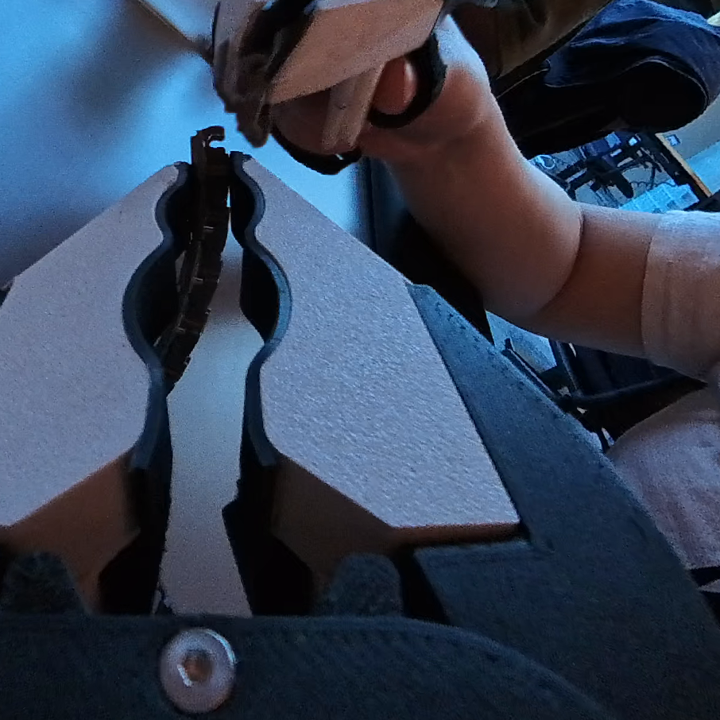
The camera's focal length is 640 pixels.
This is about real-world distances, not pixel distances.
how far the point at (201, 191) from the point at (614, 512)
approximately 91 mm

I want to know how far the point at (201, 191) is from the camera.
approximately 128 mm

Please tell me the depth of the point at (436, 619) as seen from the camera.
approximately 67 mm

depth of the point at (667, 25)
approximately 1191 mm

